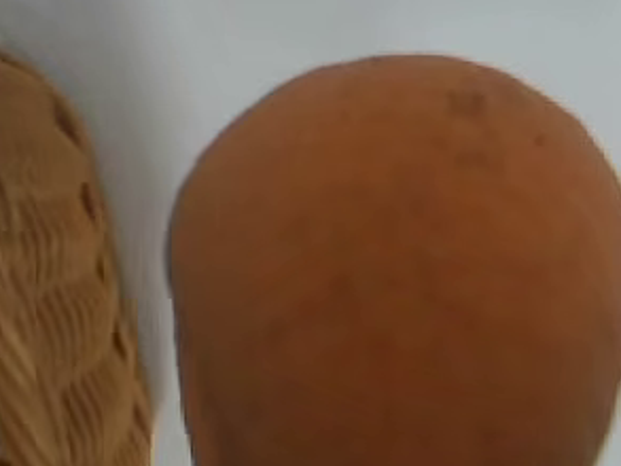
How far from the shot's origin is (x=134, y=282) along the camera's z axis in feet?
1.05

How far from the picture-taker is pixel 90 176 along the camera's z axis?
0.997ft

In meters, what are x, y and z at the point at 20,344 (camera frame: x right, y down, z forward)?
(-0.061, 0.023, 0.235)

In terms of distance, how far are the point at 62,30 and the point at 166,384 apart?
0.351ft

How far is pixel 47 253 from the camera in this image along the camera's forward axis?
0.26 m

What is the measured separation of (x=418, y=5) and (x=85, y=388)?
127mm

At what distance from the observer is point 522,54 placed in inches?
10.71

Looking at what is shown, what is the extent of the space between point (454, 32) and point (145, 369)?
13.4 centimetres

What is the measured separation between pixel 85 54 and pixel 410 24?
0.10 m

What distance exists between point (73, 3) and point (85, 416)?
0.12m

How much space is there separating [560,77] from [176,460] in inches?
6.35

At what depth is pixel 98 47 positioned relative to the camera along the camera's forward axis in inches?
12.21

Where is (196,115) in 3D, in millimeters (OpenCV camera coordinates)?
(-32, -33, 305)

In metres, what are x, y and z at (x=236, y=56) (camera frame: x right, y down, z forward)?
(-0.020, -0.049, 0.297)

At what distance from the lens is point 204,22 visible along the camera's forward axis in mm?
298

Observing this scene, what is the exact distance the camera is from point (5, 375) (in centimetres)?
23.2

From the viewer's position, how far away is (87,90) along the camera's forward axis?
0.31 m

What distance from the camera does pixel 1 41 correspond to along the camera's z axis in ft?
1.05
